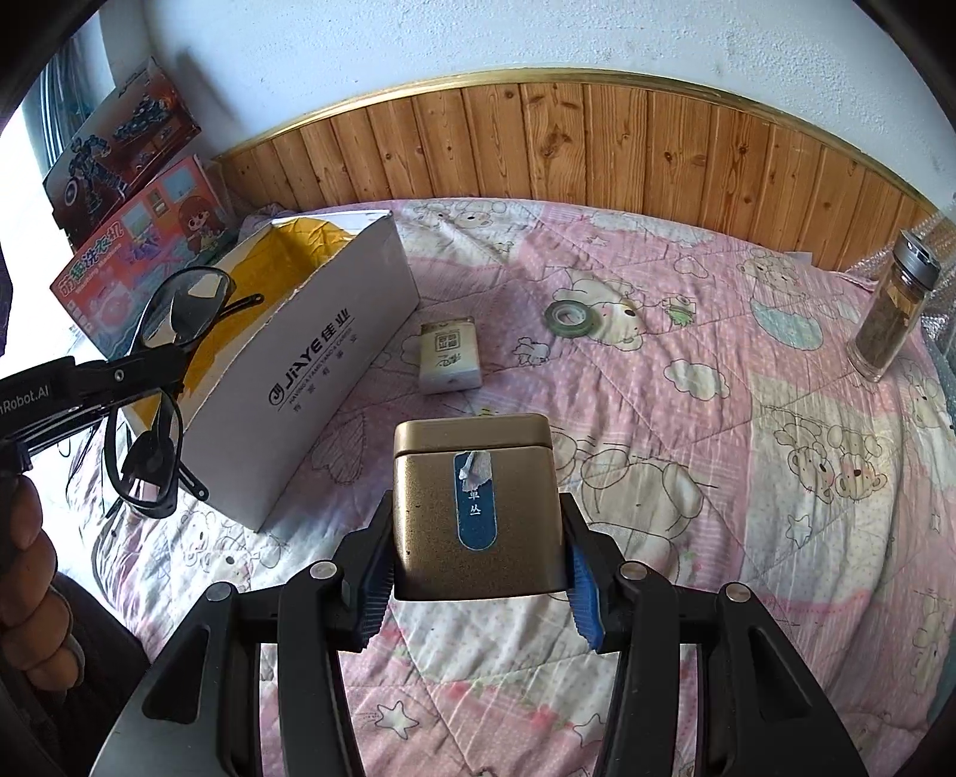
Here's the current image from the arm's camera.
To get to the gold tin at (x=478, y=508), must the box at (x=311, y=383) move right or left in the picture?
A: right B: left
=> A
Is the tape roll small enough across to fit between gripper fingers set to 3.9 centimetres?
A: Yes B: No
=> B
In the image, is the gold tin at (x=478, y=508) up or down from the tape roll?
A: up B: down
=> B
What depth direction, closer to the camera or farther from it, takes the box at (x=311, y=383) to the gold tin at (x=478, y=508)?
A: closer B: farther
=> A
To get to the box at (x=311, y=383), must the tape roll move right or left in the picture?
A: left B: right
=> A
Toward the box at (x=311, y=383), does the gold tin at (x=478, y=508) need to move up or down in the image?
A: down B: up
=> B
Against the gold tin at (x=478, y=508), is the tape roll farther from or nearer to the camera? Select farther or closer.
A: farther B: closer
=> A
